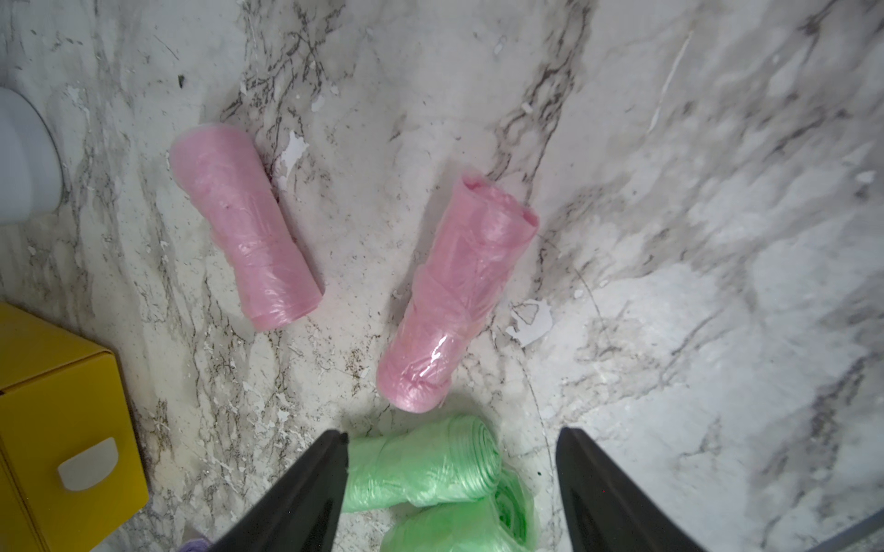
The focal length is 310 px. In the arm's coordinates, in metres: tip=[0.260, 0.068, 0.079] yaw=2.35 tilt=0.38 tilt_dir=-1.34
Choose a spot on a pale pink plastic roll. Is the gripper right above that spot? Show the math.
Pale pink plastic roll: at (459, 295)
Going straight down, the gripper lands at: (492, 338)
Gap right in the picture ≈ -0.009 m
Gap up in the picture ≈ 0.034 m
Picture right, in the arm's axes = (cos(yaw), sin(yaw)) = (cos(2.35), sin(2.35)) = (-0.703, 0.711)
Picture up, in the arm's axes = (-sin(yaw), cos(yaw)) = (-0.711, -0.703)
Move = gap right · picture right + gap up · picture up = -0.009 · (-0.703, 0.711) + 0.034 · (-0.711, -0.703) = (-0.018, -0.030) m
Goal = tip + move = (0.260, 0.068) + (-0.018, -0.030) = (0.242, 0.038) m
Distance to move = √((-0.018)² + (-0.030)²) = 0.035 m
Lined up (within 0.02 m)? 0.035 ≥ 0.02, so no
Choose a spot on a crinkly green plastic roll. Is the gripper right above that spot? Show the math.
Crinkly green plastic roll: at (420, 463)
Going straight down, the gripper lands at: (492, 338)
Gap right in the picture ≈ -0.031 m
Gap up in the picture ≈ -0.060 m
Picture right, in the arm's axes = (cos(yaw), sin(yaw)) = (cos(2.35), sin(2.35)) = (-0.703, 0.711)
Picture up, in the arm's axes = (-sin(yaw), cos(yaw)) = (-0.711, -0.703)
Move = gap right · picture right + gap up · picture up = -0.031 · (-0.703, 0.711) + (-0.060) · (-0.711, -0.703) = (0.064, 0.020) m
Goal = tip + move = (0.260, 0.068) + (0.064, 0.020) = (0.324, 0.088) m
Distance to move = √(0.064² + 0.020²) = 0.067 m
Lined up (within 0.02 m)? 0.067 ≥ 0.02, so no
